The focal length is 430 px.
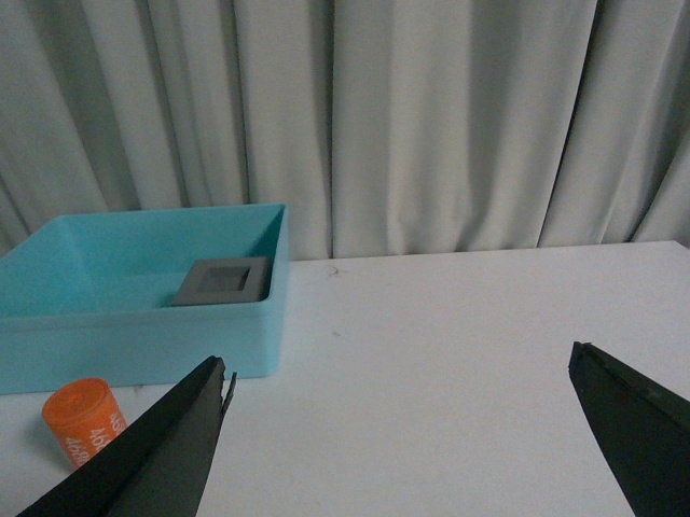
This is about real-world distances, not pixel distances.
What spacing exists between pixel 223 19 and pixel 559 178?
1.593 feet

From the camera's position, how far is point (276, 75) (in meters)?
0.510

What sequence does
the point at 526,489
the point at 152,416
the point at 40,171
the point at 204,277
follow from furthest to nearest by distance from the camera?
the point at 40,171
the point at 204,277
the point at 526,489
the point at 152,416

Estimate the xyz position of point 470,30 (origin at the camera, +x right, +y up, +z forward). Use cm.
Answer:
(14.8, 27.7, 50.5)

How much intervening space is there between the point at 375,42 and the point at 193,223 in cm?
33.6

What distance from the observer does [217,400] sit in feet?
0.312

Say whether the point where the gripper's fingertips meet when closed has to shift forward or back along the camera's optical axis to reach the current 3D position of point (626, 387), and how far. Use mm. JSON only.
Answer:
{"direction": "back", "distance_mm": 19}

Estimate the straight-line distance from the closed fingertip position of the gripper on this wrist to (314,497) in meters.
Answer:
0.294

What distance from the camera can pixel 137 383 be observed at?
1.464 feet

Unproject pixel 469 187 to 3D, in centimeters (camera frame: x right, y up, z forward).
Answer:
(18.1, 11.1, 62.6)

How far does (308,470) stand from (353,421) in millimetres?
62

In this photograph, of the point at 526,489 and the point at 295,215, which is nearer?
the point at 526,489

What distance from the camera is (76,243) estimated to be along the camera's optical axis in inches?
23.85

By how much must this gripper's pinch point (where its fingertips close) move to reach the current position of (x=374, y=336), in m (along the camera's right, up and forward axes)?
(0.026, -0.063, 0.407)

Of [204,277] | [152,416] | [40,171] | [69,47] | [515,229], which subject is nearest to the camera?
[152,416]

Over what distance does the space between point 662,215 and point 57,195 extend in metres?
0.887

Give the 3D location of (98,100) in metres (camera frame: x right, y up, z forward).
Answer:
(-0.313, 0.207, 0.539)

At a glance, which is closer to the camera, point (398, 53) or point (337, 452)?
point (337, 452)

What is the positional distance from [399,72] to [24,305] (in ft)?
1.722

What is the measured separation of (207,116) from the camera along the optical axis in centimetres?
52.6

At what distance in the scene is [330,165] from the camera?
0.588 metres

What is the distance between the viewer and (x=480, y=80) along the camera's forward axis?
538 mm

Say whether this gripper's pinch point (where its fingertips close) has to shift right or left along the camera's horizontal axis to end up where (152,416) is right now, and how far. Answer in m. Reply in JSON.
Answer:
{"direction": "left", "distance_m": 0.043}

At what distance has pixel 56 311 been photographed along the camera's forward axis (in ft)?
1.835

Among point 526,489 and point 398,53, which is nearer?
point 526,489

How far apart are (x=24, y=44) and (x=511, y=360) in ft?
2.142

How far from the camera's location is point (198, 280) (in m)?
0.465
